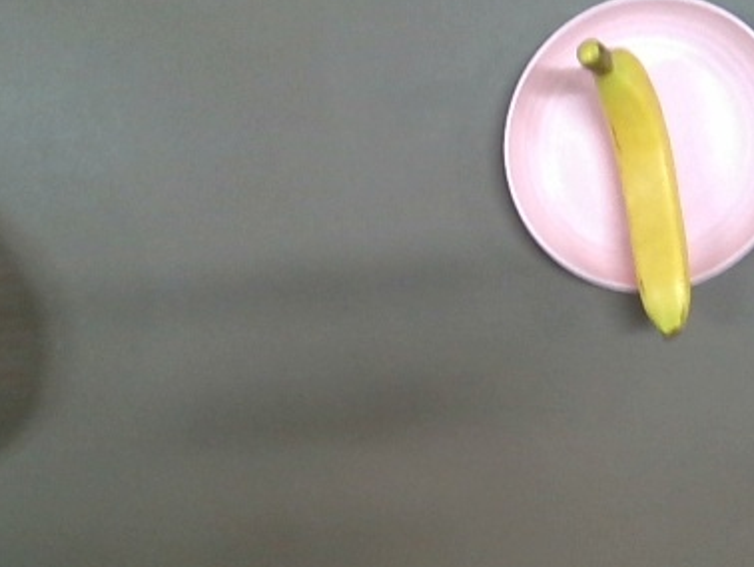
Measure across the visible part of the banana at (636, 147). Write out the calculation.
Actual span ≈ 19.0 cm
Opposite edges: (611, 51), (682, 323)
Span in pixels = √((682 − 611)² + (323 − 51)²) = 281 px
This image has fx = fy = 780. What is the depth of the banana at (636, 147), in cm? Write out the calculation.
Depth = focal length × actual span / span in pixels = 780 × 19.0 / 281 = 52.7 cm
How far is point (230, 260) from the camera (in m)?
0.581
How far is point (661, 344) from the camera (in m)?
0.575
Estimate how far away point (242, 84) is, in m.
0.554
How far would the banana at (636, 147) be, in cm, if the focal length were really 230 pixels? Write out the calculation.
Depth = focal length × actual span / span in pixels = 230 × 19.0 / 281 = 15.6 cm
